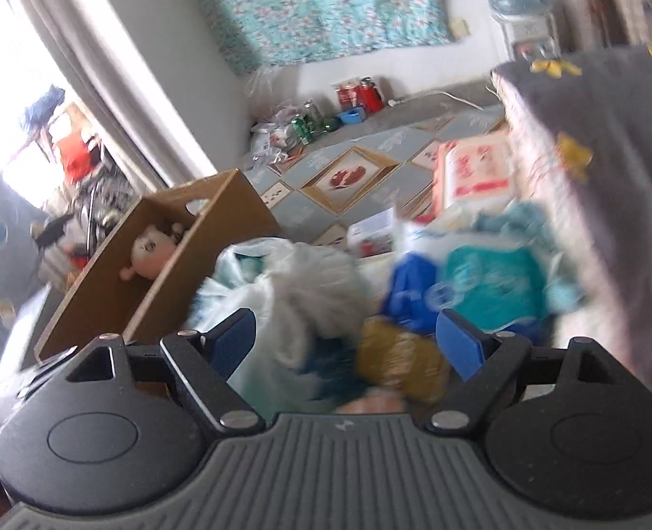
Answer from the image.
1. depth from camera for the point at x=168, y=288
Roughly 38.7 cm.
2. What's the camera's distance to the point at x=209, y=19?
About 155.6 cm from the camera.
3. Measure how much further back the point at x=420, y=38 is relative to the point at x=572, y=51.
Approximately 34.9 cm.
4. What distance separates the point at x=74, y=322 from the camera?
49.0 cm, roughly.
